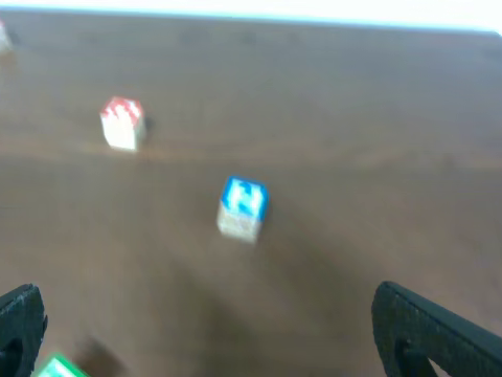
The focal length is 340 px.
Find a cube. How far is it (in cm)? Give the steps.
Position in the image: (244, 198)
Edges: (234, 237), (249, 180)
Size in pixels = √((249 - 234)² + (237 - 180)²) = 59 px
Physical size ≈ 4.6 cm
Distance from the camera = focal length × physical size / size in pixels = 340 × 4.6 / 59 = 26.5 cm
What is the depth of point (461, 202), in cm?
30.6
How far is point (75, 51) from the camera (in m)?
0.443
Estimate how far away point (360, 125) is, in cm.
37.6
